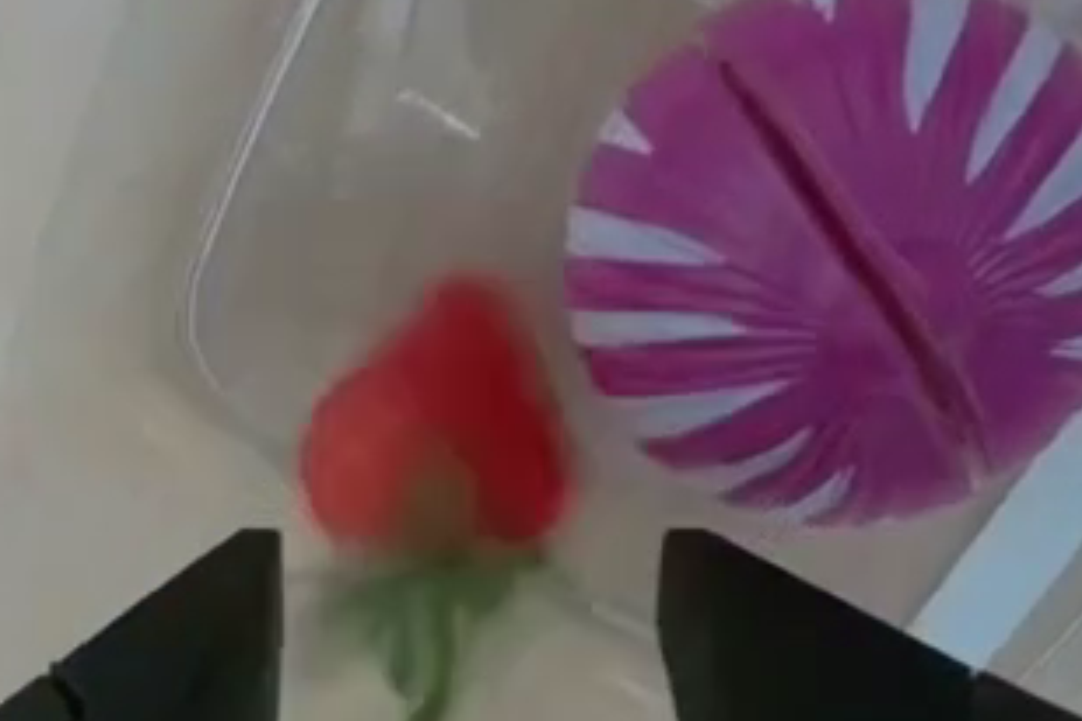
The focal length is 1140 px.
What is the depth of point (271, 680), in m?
0.098
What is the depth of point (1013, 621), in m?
0.151
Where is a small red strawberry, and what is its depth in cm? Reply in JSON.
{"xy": [432, 463], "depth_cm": 14.1}
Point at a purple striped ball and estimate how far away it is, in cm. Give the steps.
Pixel: (863, 229)
Opposite edges: (686, 45), (1035, 452)
Size in the image = sqrt((1035 - 686)**2 + (452 - 45)**2) = 536 px
True size ~ 4.9 cm
Distance from the camera = focal length * true size / size in the image = 1140 * 4.9 / 536 = 10.4 cm
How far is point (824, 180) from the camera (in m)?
0.095
